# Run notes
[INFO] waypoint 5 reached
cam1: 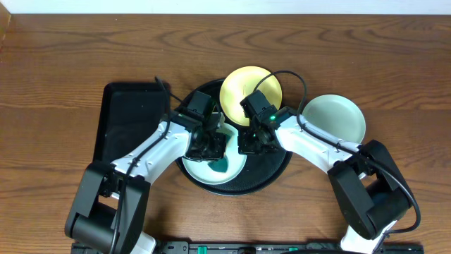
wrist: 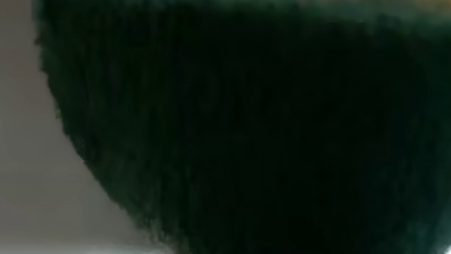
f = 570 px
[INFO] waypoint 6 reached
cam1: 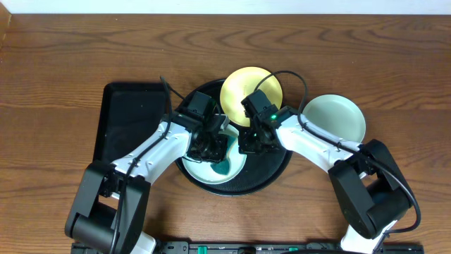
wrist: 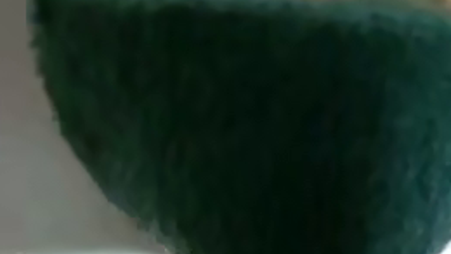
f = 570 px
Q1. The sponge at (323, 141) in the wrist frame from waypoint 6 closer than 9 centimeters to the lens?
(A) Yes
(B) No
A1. A

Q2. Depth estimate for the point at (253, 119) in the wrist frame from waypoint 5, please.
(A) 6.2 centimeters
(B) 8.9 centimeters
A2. A

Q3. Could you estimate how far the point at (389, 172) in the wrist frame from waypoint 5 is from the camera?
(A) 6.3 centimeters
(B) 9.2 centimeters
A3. A

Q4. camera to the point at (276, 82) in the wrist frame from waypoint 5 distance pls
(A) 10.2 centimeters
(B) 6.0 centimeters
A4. B

